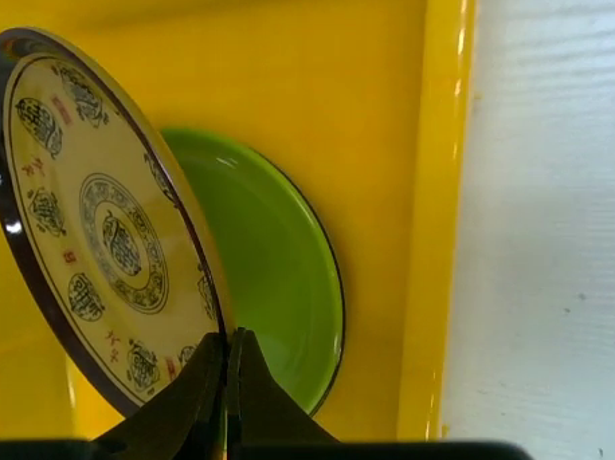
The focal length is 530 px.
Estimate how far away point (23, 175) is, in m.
0.194
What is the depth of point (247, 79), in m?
0.227
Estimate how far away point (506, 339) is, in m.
0.198
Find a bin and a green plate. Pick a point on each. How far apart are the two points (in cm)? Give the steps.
Bin: pixel (450, 150), depth ≈ 13.9 cm
Green plate: pixel (282, 272), depth ≈ 22.6 cm
Offset across the image ≈ 5.1 cm
Depth offset = 22.6 − 13.9 = 8.7 cm
Straight-line distance = √(offset across the image² + depth offset²) = √(5.1² + 8.7²) = 10.1 cm
